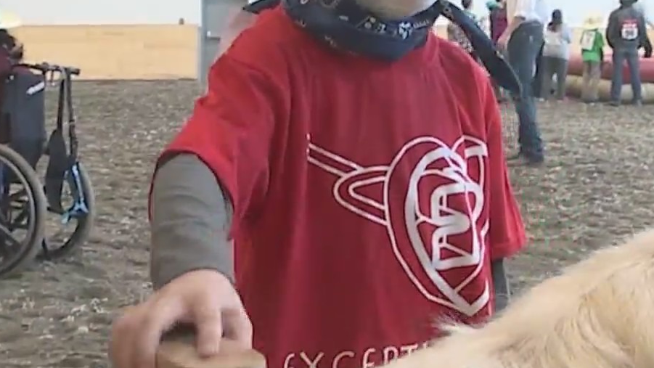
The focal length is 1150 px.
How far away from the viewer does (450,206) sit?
1790 mm

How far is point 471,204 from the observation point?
1.82 meters

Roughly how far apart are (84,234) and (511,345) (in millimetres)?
4700

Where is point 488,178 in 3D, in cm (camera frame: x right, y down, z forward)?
(27, -1, 190)

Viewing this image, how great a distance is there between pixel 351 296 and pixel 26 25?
19.8 metres

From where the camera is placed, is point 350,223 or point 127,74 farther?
point 127,74

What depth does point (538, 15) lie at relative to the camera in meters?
9.79

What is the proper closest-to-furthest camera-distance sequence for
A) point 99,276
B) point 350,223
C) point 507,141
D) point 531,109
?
1. point 350,223
2. point 99,276
3. point 531,109
4. point 507,141

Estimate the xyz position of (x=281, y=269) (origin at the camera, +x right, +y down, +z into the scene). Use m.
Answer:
(-0.07, 0.13, 1.72)

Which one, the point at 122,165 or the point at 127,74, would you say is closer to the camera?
the point at 122,165

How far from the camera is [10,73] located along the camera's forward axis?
5.51 metres

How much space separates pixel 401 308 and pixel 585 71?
596 inches

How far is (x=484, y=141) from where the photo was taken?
1.89m

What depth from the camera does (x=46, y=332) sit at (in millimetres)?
4267

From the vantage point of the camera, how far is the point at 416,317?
69.4 inches

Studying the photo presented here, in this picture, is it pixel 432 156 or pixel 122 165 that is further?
pixel 122 165

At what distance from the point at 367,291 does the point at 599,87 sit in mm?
15136

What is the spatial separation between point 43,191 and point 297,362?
12.4 feet

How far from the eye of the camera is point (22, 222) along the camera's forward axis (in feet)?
18.0

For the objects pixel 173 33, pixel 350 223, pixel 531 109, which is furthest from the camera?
pixel 173 33

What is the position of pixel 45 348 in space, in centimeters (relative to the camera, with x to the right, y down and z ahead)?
(-98, 57, 406)

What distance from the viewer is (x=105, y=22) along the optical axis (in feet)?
67.9

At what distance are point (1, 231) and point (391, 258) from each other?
381 centimetres
